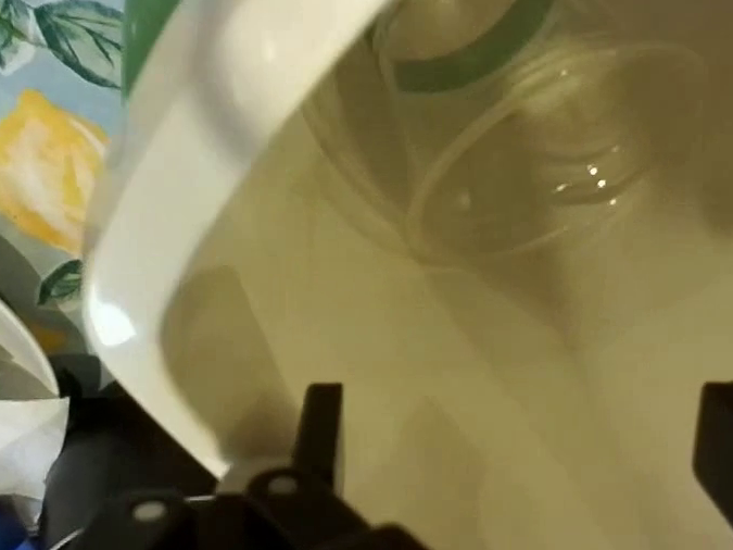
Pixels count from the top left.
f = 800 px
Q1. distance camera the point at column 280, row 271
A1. It's about 18.7 cm away.

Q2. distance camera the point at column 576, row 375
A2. It's about 24.4 cm away.

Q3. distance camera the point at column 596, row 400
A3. It's about 23.7 cm away.

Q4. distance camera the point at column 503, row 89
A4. It's about 30.6 cm away.

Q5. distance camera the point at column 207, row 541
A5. It's about 11.2 cm away.

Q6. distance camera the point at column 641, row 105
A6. It's about 28.9 cm away.

